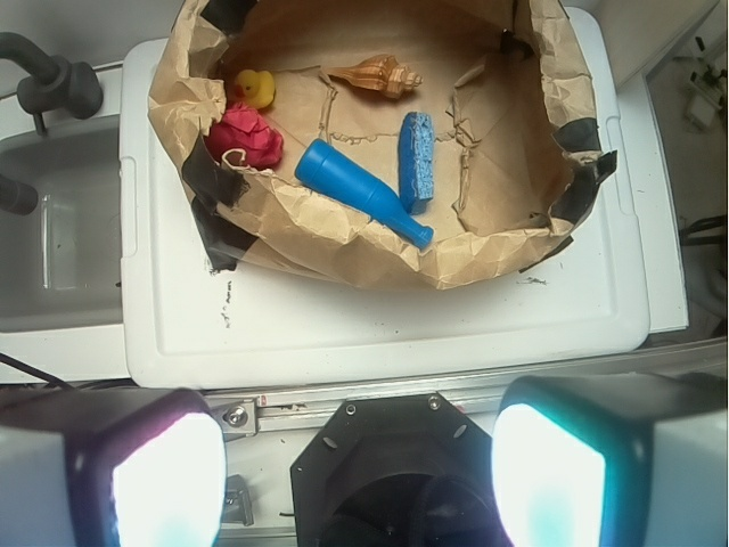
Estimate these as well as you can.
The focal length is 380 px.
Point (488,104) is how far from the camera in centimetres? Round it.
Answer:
29
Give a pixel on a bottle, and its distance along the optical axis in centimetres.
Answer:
(358,190), 27 cm
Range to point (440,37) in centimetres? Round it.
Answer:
29
